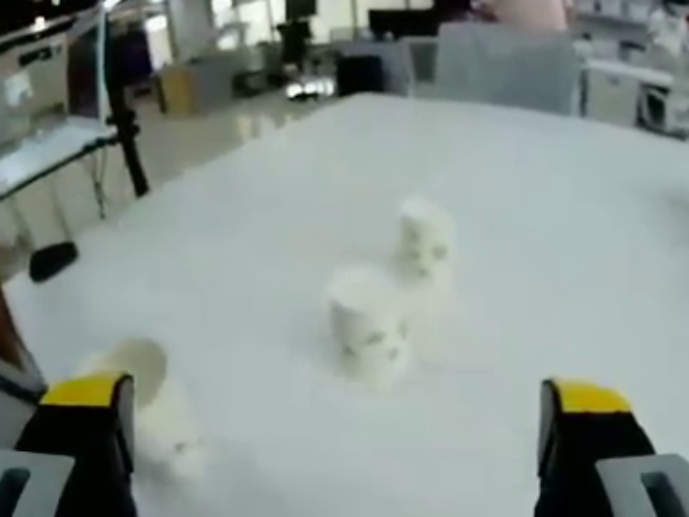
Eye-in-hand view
Prompt: Depth to pixel column 227, row 397, please.
Response: 29.8 cm

Prompt: Tell me the distance from the viewpoint to pixel column 268, row 16.
Response: 495.0 cm

Prompt: How much greater is the camera distance to pixel column 326, row 135 than to pixel column 163, row 432?
Response: 66.3 cm

